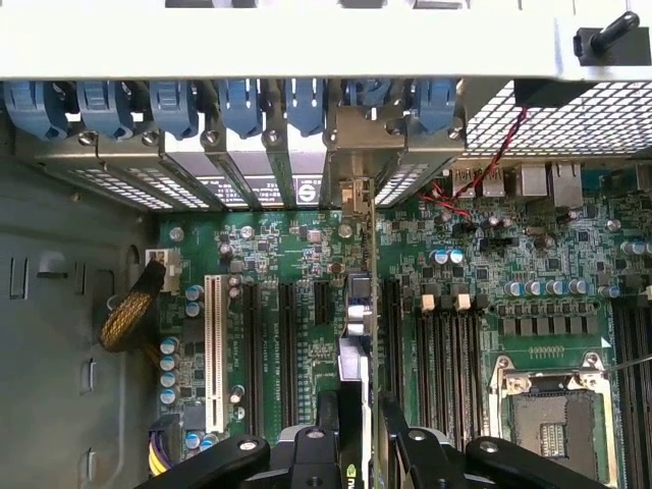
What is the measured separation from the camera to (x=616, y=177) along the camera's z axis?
0.25 meters

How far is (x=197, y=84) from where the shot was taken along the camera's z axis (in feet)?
0.40

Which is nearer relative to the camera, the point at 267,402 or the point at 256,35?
the point at 256,35

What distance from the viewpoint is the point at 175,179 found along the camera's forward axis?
6.41 inches

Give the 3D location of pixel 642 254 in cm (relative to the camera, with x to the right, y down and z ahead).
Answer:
(20.0, 0.3, 25.0)

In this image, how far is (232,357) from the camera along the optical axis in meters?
0.23

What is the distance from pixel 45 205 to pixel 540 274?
0.26 m

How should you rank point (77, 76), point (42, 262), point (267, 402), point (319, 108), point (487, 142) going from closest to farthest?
point (77, 76)
point (319, 108)
point (42, 262)
point (487, 142)
point (267, 402)

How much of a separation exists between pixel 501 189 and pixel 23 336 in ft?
0.78

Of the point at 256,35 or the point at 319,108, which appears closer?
the point at 256,35

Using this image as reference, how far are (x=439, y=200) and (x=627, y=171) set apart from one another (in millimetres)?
116

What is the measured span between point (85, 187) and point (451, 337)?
20.5 centimetres

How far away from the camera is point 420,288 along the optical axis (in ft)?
0.80

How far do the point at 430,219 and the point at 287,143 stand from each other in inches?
5.40

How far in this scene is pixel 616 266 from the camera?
0.25 meters

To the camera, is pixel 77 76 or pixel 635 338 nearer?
pixel 77 76

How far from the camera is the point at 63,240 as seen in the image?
0.16 meters

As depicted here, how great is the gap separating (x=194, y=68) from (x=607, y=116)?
0.16m

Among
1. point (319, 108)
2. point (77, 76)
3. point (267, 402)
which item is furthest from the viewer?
point (267, 402)

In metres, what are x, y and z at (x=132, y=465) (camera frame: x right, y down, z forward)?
(-0.101, 0.114, 0.209)

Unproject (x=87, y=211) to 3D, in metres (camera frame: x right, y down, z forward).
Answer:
(-0.104, -0.017, 0.174)

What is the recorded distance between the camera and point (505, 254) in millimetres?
246

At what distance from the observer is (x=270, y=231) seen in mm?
242
